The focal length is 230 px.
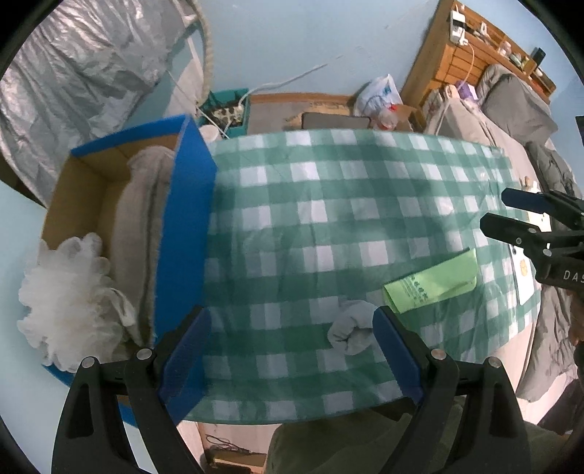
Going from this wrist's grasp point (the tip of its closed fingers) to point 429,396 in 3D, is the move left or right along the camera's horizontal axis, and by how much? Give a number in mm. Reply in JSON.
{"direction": "right", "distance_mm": 44}

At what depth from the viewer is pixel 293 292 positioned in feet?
0.815

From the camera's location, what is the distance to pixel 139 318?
0.548ft

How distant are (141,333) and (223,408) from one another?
13.7 centimetres

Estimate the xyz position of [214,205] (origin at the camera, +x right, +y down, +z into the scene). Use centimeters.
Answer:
(-9.8, -5.1, 27.4)

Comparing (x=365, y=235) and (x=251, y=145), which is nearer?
(x=365, y=235)

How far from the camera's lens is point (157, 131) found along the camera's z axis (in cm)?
19.1

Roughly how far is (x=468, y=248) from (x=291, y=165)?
0.294m

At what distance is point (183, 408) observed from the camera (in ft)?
0.506

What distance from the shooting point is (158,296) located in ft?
0.466

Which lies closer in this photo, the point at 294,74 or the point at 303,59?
the point at 303,59

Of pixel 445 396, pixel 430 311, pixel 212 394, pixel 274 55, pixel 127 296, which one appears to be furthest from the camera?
pixel 274 55

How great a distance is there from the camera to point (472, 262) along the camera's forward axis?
23.0 centimetres

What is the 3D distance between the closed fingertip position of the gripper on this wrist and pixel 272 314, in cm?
12.1

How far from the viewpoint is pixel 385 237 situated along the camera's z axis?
26.5cm

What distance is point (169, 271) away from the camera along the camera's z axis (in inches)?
6.39

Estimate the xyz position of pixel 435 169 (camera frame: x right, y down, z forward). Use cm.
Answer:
(23.5, -12.2, 29.1)

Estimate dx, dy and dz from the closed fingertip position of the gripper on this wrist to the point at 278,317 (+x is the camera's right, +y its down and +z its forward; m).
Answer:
(-0.014, 0.046, 0.111)

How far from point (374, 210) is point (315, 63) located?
1.125 metres

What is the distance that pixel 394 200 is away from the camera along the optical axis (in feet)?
0.909

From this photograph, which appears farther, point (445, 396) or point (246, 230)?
point (246, 230)

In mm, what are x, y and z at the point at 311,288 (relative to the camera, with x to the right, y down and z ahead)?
(23, 50, 250)

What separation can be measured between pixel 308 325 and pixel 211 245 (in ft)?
0.489

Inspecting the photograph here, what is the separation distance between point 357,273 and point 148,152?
271 millimetres

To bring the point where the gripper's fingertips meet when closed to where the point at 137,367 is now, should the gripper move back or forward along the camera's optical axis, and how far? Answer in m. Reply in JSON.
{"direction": "back", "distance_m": 0.073}

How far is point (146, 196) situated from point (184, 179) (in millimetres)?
46

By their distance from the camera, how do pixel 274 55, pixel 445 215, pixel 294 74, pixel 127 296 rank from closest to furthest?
pixel 127 296 → pixel 445 215 → pixel 274 55 → pixel 294 74
